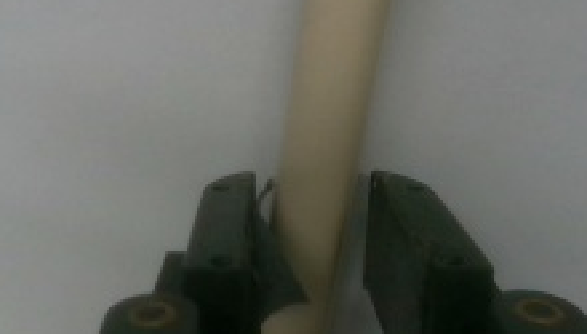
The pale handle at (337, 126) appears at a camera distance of 9.9 cm.
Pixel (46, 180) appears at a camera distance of 12.7 cm.
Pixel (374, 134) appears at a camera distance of 10.7 cm.
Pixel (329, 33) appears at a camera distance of 9.4 cm.
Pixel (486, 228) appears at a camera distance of 12.8 cm.
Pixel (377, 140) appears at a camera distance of 10.7 cm.
